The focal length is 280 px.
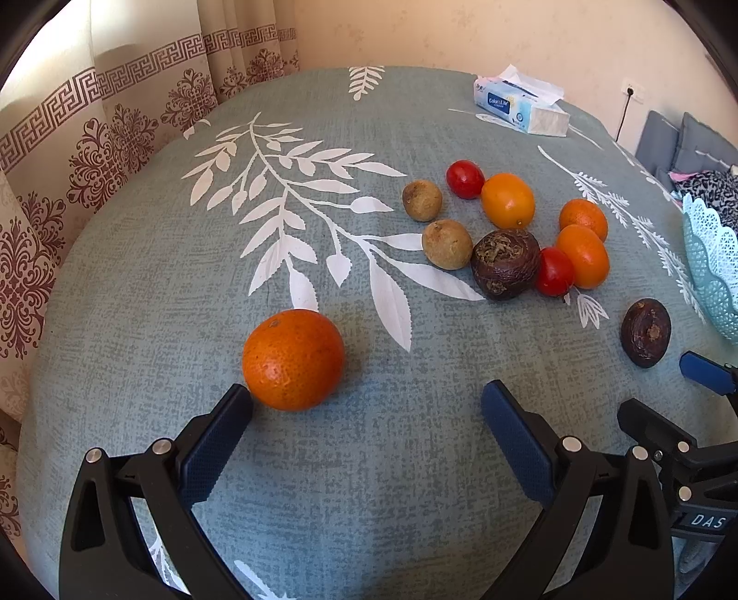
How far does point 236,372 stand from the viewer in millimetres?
116

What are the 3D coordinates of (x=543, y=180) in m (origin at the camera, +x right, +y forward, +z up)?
(0.165, 0.208, 0.116)

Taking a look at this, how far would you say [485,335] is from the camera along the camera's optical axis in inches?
4.98

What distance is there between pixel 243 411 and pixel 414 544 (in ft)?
0.273

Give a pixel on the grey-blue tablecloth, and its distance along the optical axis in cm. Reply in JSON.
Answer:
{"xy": [323, 462], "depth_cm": 9.5}

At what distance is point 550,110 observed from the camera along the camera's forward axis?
0.243 meters

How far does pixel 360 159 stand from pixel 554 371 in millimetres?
212

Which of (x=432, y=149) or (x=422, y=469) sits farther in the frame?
(x=432, y=149)

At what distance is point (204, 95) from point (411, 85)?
375 mm

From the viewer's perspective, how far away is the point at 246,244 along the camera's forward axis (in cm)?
16.5

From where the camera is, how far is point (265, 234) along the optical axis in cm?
16.9

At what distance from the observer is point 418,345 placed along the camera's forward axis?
12.4 cm

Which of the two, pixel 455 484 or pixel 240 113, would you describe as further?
pixel 240 113

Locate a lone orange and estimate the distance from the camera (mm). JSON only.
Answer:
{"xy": [293, 360], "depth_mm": 87}

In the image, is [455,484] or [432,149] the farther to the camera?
[432,149]

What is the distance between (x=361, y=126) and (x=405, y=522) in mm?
325

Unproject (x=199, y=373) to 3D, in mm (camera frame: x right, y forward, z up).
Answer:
(-78, 115, -32)

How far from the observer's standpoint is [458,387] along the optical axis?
0.111m

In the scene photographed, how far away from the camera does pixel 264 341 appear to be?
90 mm
